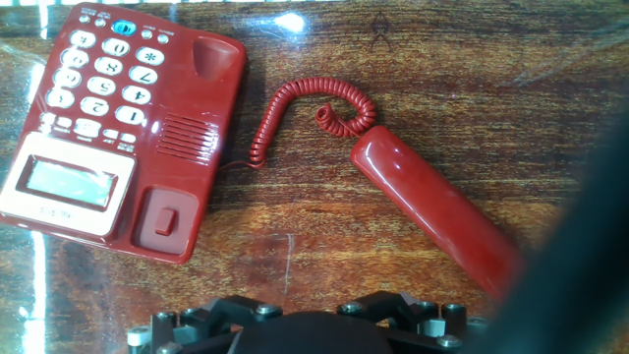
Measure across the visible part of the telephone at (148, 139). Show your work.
Actual span ≈ 16.4 cm
Opposite edges: (31, 105), (218, 159)
Span in pixels = √((218 − 31)² + (159 − 105)²) = 195 px
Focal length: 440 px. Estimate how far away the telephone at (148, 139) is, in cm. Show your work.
Distance = focal length × actual span ÷ span in pixels = 440 × 16.4 ÷ 195 = 37.0 cm
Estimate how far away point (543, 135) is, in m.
0.426
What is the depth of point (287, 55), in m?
0.422
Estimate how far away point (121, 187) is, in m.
0.364
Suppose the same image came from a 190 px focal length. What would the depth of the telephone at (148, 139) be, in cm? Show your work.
Distance = focal length × actual span ÷ span in pixels = 190 × 16.4 ÷ 195 = 16.0 cm
